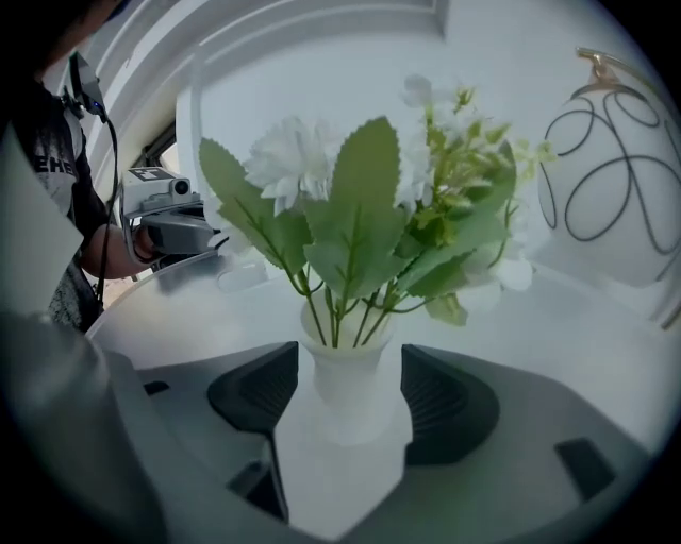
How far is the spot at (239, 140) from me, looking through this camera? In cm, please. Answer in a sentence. The spot at (239, 140) has a depth from the camera of 40.8 cm.
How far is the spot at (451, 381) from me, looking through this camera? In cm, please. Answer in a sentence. The spot at (451, 381) has a depth from the camera of 4.7 cm.
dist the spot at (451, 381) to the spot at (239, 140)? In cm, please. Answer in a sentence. distance from the spot at (451, 381) to the spot at (239, 140) is roughly 72.4 cm
